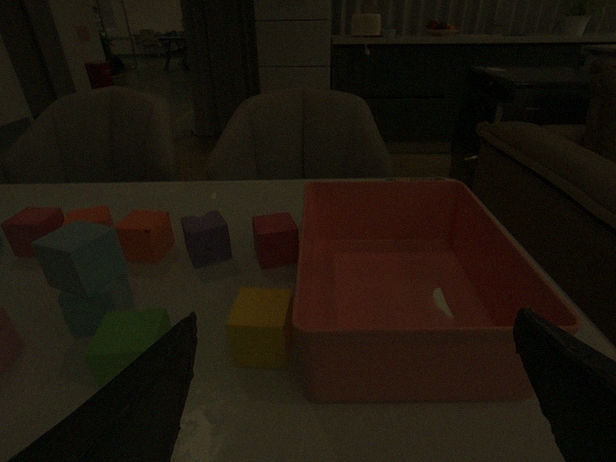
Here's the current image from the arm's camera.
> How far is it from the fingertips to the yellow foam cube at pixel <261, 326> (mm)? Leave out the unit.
293
